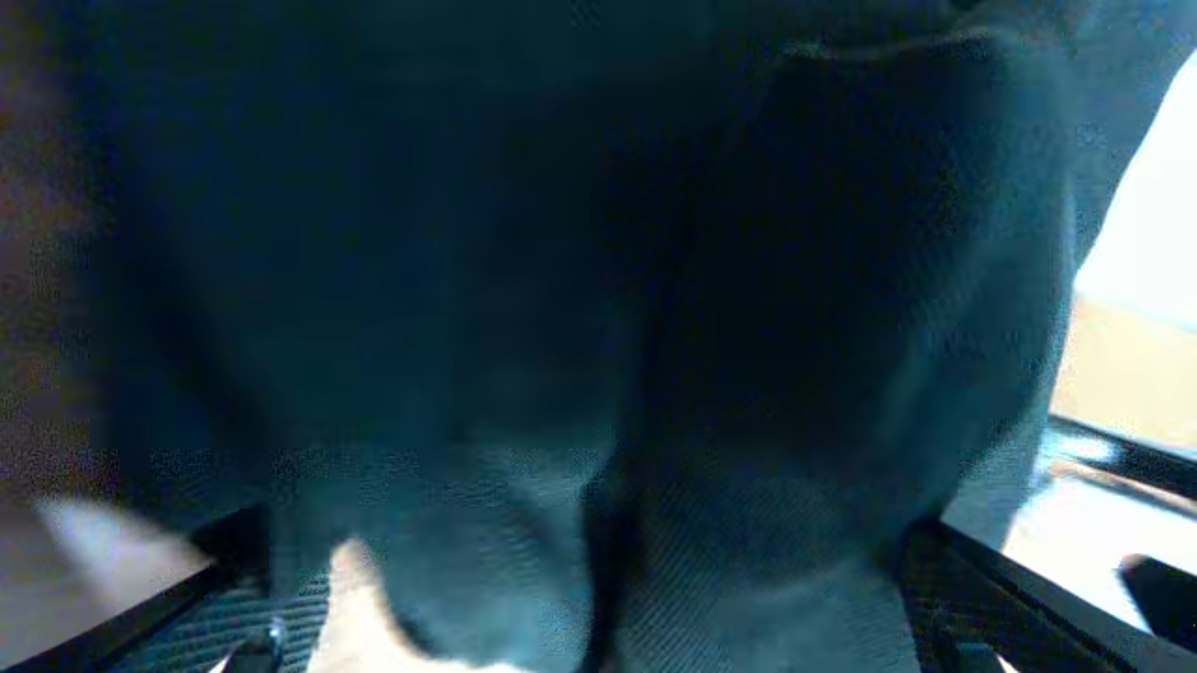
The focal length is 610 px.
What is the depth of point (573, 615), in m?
0.109
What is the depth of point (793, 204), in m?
0.083
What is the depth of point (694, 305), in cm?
9.0
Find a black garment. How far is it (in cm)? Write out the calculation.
Position in the image: (584, 277)
Opposite edges: (103, 335), (1061, 335)
Span in the image = 1061 − 103 = 958 px
Actual span ≈ 12.9 cm
Depth = focal length × actual span ÷ span in the image = 610 × 12.9 ÷ 958 = 8.2 cm
